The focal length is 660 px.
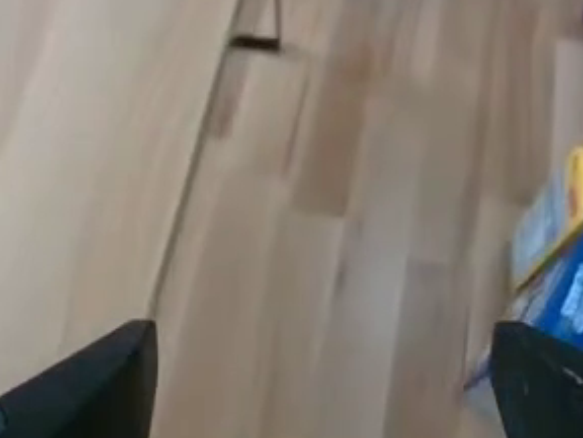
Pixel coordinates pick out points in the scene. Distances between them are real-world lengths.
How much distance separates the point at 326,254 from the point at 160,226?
0.566 feet

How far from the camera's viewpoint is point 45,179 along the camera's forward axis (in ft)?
0.963

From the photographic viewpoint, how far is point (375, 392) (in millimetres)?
399

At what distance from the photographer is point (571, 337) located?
0.286 meters

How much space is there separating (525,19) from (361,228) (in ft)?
0.715

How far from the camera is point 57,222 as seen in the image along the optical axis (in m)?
0.284

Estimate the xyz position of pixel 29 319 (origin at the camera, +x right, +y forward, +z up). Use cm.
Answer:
(-10.9, 26.7, -4.2)

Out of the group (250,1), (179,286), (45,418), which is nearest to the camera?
(45,418)

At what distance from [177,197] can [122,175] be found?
0.091 feet

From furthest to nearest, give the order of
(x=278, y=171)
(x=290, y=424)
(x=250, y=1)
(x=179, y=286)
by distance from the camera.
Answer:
1. (x=250, y=1)
2. (x=278, y=171)
3. (x=179, y=286)
4. (x=290, y=424)

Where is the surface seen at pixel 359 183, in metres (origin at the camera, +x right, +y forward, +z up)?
(0.047, 0.456, 0.024)

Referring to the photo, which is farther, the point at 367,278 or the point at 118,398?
the point at 367,278

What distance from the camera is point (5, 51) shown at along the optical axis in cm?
32.2

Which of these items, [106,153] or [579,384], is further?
[106,153]

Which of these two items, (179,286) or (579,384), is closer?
(579,384)

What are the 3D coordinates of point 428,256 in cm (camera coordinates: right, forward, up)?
(9.0, 43.4, -2.5)

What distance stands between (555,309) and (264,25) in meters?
0.320

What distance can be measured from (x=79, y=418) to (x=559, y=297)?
26.5 cm

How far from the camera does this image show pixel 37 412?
7.0cm

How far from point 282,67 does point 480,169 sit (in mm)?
163

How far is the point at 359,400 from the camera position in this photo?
397mm

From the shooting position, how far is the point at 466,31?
0.507m

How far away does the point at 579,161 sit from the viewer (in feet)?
1.079
